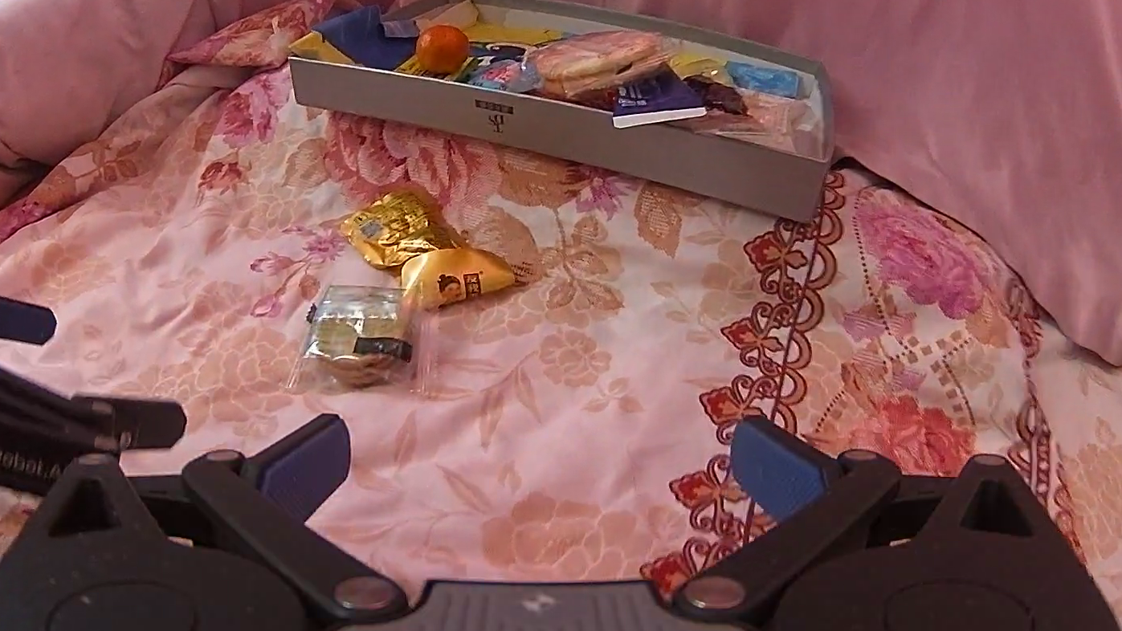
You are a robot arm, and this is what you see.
1. After rotating the photo 90 degrees clockwise, is the wrapped round cake lower or higher than the gold packet at (398, 229)?
lower
2. Sweeping the gold packet at (398, 229) closer to the wrapped round cake: fingers go on which side of the gold packet at (398, 229), right or left, in the camera view?
left
